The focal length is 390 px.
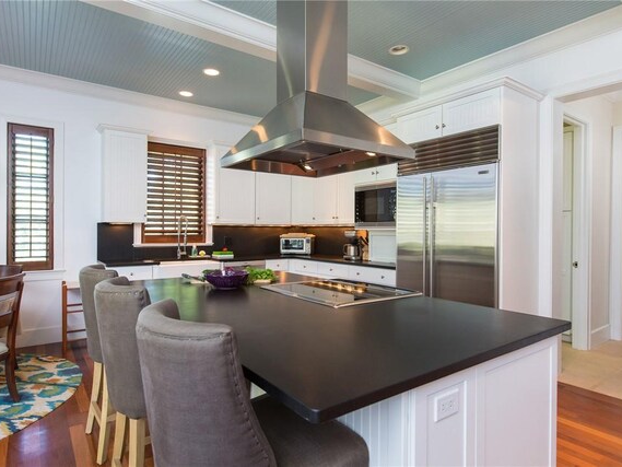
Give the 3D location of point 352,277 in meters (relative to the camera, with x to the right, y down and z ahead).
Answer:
(0.48, 0.50, 4.46)

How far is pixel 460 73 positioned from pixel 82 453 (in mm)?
4232

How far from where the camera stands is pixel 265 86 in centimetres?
431

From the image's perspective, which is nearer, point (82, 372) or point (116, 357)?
point (116, 357)

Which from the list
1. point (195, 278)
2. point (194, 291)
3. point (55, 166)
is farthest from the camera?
point (55, 166)

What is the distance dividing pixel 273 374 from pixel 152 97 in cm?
452

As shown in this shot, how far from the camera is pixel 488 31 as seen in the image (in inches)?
120

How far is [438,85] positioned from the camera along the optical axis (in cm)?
400

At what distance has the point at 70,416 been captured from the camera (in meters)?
2.67

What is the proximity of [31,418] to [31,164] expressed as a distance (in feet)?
8.88

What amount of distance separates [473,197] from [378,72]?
1.54m

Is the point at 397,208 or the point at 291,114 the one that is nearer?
the point at 291,114

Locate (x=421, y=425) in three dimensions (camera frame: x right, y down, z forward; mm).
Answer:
(320, 556, 1117)

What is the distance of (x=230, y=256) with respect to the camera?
16.3 feet

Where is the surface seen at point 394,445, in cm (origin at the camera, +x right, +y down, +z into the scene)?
(25, 64, 116)

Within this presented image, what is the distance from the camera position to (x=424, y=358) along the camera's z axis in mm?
1172

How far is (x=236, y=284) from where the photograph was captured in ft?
8.70

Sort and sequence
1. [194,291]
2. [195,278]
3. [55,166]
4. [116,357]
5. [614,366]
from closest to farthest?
[116,357], [194,291], [195,278], [614,366], [55,166]

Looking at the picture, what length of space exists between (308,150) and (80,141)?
131 inches

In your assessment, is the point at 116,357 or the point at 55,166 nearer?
the point at 116,357

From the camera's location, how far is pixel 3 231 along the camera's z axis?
13.1 feet

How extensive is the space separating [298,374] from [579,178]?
166 inches

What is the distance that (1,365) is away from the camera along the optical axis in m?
3.65
